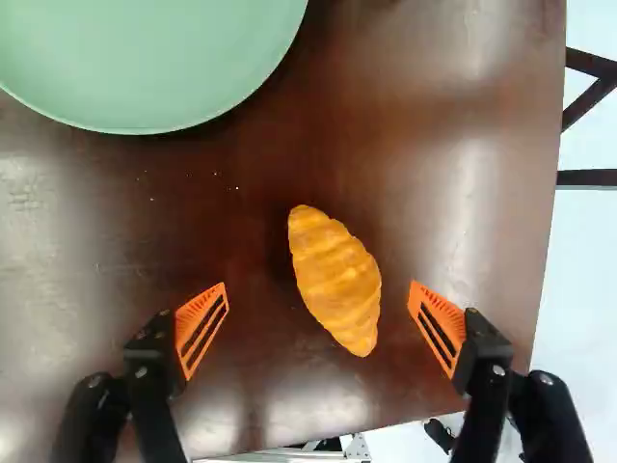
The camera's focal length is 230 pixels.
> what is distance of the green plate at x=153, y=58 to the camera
About 16.3 cm.
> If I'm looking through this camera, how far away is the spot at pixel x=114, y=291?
About 19.2 cm.
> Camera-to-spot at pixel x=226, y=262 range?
About 20.1 cm.
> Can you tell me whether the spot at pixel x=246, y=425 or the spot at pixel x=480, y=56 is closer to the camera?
The spot at pixel x=480, y=56.
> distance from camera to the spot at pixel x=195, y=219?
About 19.2 cm.
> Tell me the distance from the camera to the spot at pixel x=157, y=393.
About 9.4 cm.
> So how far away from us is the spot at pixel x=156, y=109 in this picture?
About 16.5 cm.
